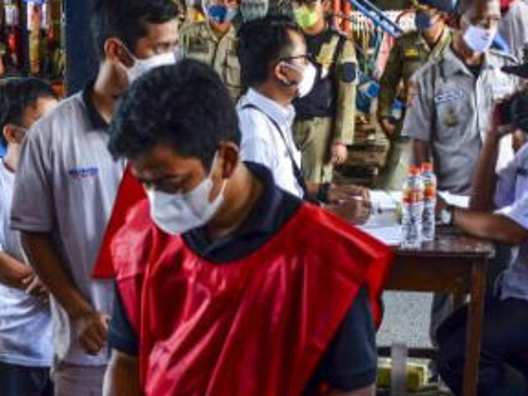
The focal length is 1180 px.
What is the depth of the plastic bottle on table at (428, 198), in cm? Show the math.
Edge pixels: (428, 162), (429, 242)
Real span ≈ 32.6 cm
Span in pixels = √((429 - 428)² + (242 - 162)²) = 80 px
Depth = focal length · real span / span in pixels = 1180 · 32.6 / 80 = 480.9 cm
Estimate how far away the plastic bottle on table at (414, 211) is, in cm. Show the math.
Edge pixels: (414, 165), (411, 247)
Real span ≈ 33.1 cm
Span in pixels = √((414 - 411)² + (247 - 165)²) = 82 px
Depth = focal length · real span / span in pixels = 1180 · 33.1 / 82 = 476.3 cm
